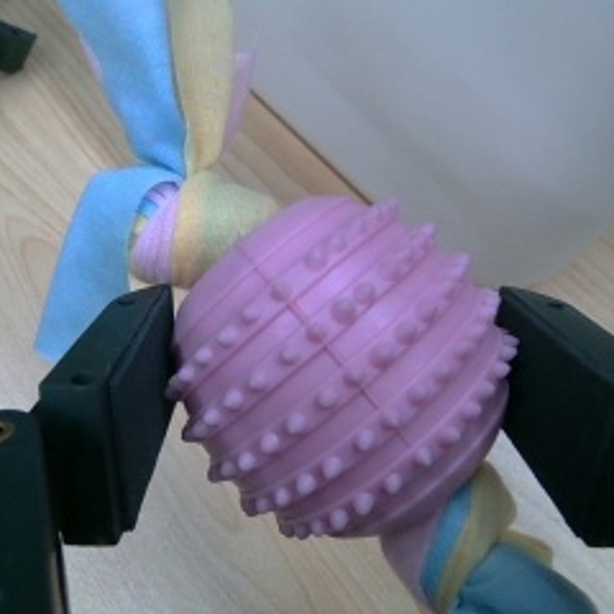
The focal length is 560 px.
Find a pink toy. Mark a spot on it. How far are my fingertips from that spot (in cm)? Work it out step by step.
Where the fingertips would meet: at (332, 339), depth ~ 11.2 cm
Pink toy: at (338, 387), depth ~ 7.6 cm
Forward = object depth - fingertip depth = 7.6 - 11.2 = -3.6 cm
Right of the fingertips ~ -0.2 cm
Down from the fingertips ~ 0.5 cm
Total distance = sqrt(forward**2 + right**2 + down**2) = sqrt((-3.6)**2 + (-0.2)**2 + 0.5**2) = 3.6 cm
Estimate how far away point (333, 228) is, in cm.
8.4
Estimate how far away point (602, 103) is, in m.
0.123
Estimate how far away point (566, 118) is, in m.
0.132
